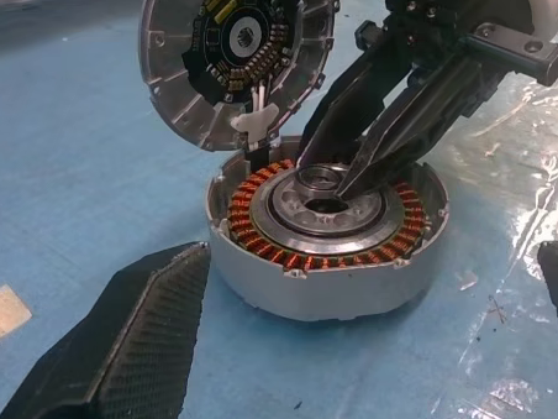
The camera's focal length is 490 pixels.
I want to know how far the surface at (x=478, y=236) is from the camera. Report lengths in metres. 0.220
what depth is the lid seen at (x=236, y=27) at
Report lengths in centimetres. 18.3
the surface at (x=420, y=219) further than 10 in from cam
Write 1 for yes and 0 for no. 0
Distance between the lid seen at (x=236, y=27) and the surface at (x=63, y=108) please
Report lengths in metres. 0.207
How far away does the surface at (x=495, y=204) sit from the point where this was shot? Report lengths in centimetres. 24.0
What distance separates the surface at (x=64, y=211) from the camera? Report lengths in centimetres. 24.0
